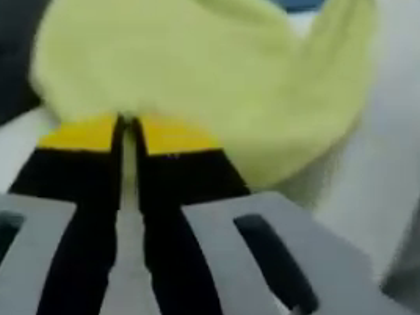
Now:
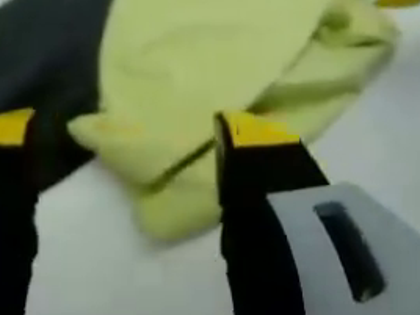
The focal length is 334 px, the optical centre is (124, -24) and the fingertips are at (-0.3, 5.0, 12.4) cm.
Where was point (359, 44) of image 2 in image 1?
[276, 61]
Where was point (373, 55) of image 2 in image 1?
[289, 72]
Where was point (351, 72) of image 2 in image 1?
[269, 86]
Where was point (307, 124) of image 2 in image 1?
[228, 131]
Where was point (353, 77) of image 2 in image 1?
[270, 91]
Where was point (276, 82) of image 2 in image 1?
[196, 90]
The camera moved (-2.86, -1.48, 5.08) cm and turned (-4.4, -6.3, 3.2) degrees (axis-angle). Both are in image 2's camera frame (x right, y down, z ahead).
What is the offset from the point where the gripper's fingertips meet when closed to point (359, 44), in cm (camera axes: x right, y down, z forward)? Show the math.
Same point in image 1: (276, 61)
Lens distortion: too large to triangulate
Depth by eye ≈ 24.7 cm
Right of the camera ≈ 21.6 cm
Down from the camera ≈ 6.3 cm
From the fingertips = (right, down, depth) - fingertips = (21.6, 6.3, 24.7) - (-0.3, 5.0, 12.4) = (21.9, 1.3, 12.3) cm
Between the fingers? no
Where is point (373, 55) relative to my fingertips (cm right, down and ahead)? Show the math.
Same point in image 1: (289, 72)
Lens distortion: too large to triangulate
Depth by eye ≈ 23.5 cm
Right of the camera ≈ 22.7 cm
Down from the camera ≈ 7.2 cm
From the fingertips = (right, down, depth) - fingertips = (22.7, 7.2, 23.5) - (-0.3, 5.0, 12.4) = (23.0, 2.2, 11.1) cm
Between the fingers? no
